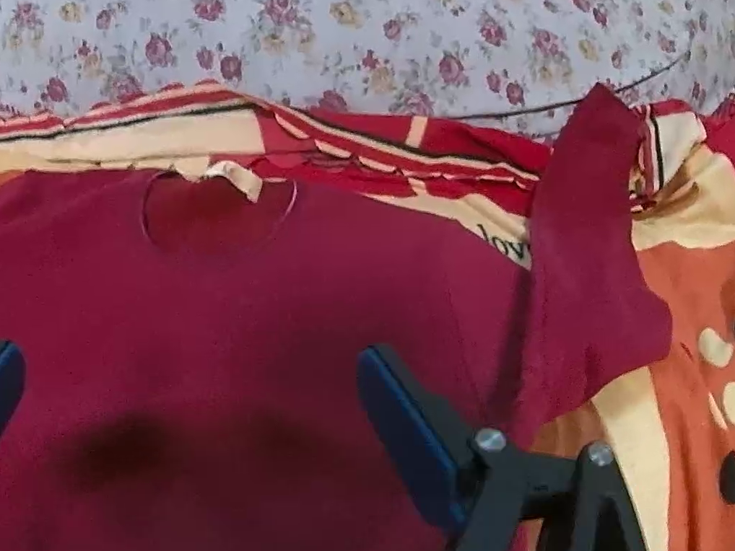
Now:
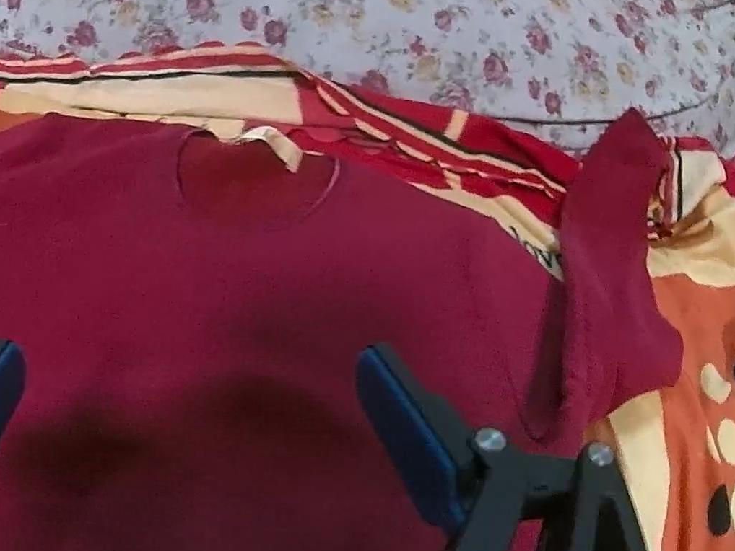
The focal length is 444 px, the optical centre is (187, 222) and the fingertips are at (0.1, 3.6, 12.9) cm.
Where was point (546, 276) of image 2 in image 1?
[515, 269]
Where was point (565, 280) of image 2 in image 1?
[535, 270]
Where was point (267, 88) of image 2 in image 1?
[229, 122]
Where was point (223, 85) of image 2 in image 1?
[187, 124]
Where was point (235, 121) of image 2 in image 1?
[200, 158]
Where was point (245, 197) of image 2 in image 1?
[209, 232]
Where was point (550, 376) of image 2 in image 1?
[519, 370]
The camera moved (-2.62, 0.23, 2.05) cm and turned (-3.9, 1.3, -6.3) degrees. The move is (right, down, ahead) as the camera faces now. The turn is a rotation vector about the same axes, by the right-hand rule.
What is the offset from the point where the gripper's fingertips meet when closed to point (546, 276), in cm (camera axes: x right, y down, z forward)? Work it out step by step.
In image 1: (515, 269)
Lens distortion: too large to triangulate
Depth by eye: about 19.6 cm
Right of the camera: about 21.2 cm
Down from the camera: about 3.2 cm
From the fingertips = (right, down, depth) - fingertips = (21.2, 3.2, 19.6) - (0.1, 3.6, 12.9) = (21.1, -0.4, 6.7) cm
Would closing now pinch that exact spot? no
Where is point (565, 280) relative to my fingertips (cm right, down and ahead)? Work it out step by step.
In image 1: (535, 270)
Lens distortion: too large to triangulate
Depth by eye: about 19.1 cm
Right of the camera: about 22.7 cm
Down from the camera: about 3.4 cm
From the fingertips = (right, down, depth) - fingertips = (22.7, 3.4, 19.1) - (0.1, 3.6, 12.9) = (22.6, -0.2, 6.2) cm
Would closing now pinch that exact spot? no
